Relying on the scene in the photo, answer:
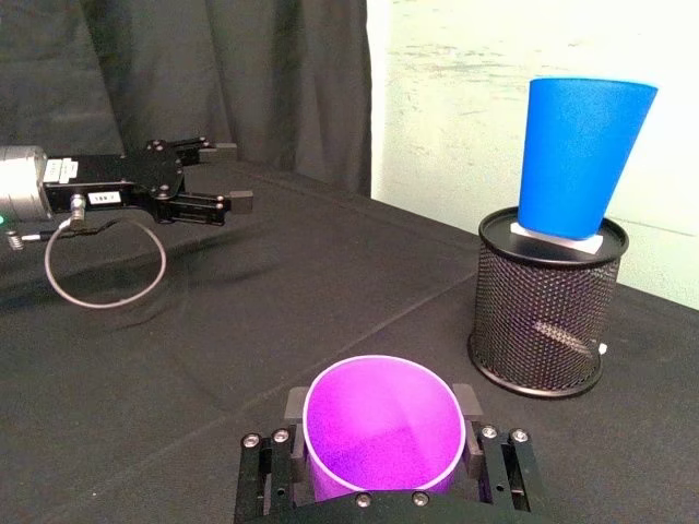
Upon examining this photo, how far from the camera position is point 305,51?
84.7cm

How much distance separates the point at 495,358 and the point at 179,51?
73.2cm

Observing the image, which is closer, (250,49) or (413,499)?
(413,499)

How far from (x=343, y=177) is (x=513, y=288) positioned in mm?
758

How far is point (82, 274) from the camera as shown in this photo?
1.446 ft

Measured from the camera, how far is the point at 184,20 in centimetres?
71.7

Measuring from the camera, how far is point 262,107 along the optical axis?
2.791 feet

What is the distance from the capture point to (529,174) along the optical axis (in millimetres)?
245

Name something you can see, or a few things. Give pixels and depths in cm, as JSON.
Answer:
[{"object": "blue cup", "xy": [581, 153], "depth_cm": 22.1}]

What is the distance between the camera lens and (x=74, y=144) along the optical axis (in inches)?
27.23

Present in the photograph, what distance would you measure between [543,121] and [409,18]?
0.716 metres

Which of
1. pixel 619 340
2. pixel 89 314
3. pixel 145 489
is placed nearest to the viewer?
pixel 145 489

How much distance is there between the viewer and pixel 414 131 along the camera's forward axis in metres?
0.907

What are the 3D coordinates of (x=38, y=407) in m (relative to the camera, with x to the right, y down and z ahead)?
(-0.202, 0.094, 0.277)

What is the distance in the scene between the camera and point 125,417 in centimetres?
26.7

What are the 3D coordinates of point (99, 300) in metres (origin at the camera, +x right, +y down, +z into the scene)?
(-0.229, 0.035, 0.393)

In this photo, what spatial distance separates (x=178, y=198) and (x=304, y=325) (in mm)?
142

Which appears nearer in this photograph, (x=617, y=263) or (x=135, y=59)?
(x=617, y=263)
